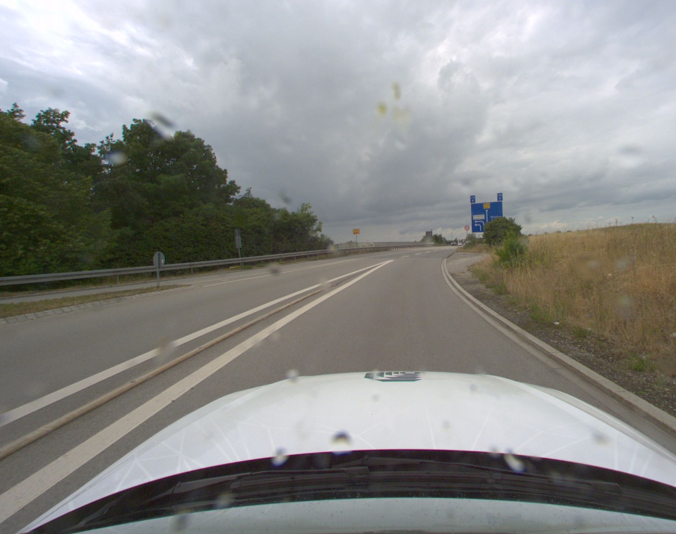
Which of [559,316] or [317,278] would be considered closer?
[559,316]

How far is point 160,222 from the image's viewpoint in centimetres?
2829

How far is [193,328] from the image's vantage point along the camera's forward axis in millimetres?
7161

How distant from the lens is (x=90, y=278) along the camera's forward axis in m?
17.9

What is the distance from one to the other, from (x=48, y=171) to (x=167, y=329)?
59.1 ft

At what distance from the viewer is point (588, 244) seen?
1103 centimetres

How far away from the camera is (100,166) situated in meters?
26.8

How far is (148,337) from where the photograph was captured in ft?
21.8

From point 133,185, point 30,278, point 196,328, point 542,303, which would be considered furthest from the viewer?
point 133,185

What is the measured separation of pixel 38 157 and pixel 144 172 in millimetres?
10646

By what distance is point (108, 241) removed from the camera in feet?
69.4

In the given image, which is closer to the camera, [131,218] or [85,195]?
[85,195]

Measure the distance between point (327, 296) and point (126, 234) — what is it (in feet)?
69.8

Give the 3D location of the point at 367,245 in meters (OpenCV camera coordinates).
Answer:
(4.84, -3.36, 52.80)

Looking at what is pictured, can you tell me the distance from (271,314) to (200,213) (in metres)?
25.7

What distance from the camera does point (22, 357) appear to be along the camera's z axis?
5.83 metres

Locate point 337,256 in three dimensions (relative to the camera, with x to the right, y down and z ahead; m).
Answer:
(0.23, -1.18, 36.69)

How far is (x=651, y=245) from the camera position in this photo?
7.17m

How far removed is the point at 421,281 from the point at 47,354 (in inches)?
425

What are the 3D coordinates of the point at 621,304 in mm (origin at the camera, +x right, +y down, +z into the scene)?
(4804, 646, 5177)

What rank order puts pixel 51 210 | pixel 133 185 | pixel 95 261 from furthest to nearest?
1. pixel 133 185
2. pixel 95 261
3. pixel 51 210

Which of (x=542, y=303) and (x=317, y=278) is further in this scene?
(x=317, y=278)

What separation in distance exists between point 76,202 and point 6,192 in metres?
2.50
